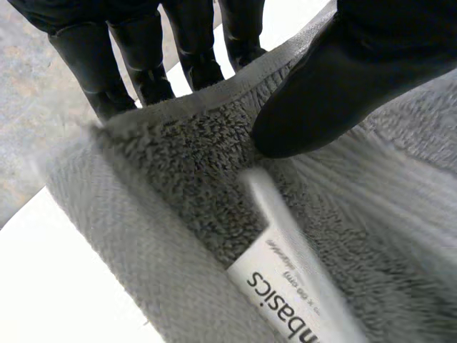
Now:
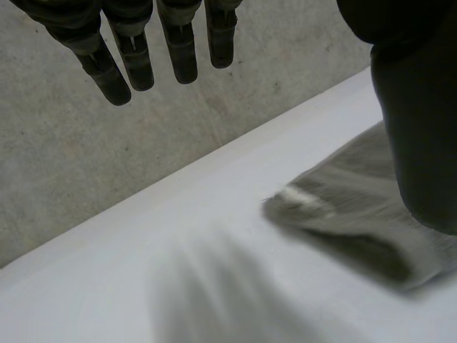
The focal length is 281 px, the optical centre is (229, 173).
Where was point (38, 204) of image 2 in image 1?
[12, 155]
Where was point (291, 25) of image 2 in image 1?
out of view
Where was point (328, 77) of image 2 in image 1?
out of view
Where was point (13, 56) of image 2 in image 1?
out of view
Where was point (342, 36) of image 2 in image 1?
out of view
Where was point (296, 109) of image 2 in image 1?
out of view
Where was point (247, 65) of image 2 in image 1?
out of view
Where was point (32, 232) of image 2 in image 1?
[18, 185]
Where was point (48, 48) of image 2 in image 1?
out of view
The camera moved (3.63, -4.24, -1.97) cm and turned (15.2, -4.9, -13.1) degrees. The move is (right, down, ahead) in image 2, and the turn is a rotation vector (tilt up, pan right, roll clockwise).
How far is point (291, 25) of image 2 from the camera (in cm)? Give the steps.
Match in image 1: out of view, so can't triangulate
Depth by eye ≈ 74.6 cm
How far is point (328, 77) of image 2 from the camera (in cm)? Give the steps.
Match in image 1: out of view, so can't triangulate
Depth by eye ≈ 82.1 cm
